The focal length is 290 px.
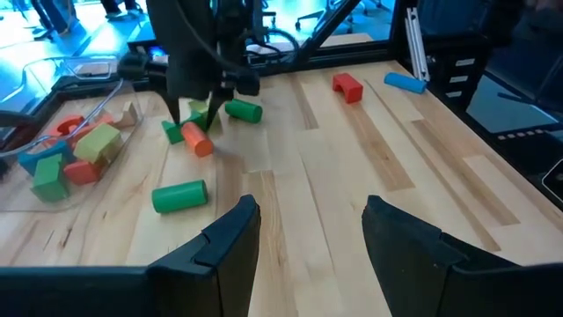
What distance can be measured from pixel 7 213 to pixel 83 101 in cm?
27.9

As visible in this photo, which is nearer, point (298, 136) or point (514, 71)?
point (298, 136)

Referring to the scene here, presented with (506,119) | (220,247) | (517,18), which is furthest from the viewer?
(506,119)

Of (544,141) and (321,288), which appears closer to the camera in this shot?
(321,288)

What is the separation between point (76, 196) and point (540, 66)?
2.669 m

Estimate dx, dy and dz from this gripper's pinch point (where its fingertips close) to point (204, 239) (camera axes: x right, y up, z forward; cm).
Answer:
(-3.0, 0.0, -3.9)

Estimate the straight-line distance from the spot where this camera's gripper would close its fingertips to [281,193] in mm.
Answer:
260

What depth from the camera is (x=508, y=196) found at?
1.124ft

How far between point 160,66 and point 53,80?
1.278ft

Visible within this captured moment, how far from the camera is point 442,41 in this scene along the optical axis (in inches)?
24.97

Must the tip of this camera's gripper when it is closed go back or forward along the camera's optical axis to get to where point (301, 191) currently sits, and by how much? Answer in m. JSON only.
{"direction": "forward", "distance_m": 0.259}

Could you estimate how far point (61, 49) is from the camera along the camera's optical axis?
2.958m

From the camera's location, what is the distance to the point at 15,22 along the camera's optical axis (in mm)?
3232

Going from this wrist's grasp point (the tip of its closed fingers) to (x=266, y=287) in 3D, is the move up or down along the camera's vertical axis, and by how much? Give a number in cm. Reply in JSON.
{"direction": "down", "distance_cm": 10.5}

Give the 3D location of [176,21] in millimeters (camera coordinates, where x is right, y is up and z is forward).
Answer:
(-102, 131, 266)

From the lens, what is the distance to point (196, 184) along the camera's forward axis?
350 millimetres

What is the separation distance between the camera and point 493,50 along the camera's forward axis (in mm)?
646

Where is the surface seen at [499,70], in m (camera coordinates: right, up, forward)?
(1.718, 0.723, 2.251)

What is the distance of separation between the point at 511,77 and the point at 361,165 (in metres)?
2.483

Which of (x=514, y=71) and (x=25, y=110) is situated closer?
(x=25, y=110)

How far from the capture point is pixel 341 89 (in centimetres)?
53.9

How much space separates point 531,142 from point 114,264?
6.832 ft

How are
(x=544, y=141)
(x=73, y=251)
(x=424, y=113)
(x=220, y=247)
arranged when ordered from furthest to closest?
(x=544, y=141)
(x=424, y=113)
(x=73, y=251)
(x=220, y=247)

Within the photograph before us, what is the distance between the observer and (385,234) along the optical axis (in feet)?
0.280

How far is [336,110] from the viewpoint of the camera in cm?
50.2

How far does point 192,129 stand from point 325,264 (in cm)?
27.9

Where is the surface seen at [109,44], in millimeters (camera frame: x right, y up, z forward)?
(-1820, 1217, 2936)
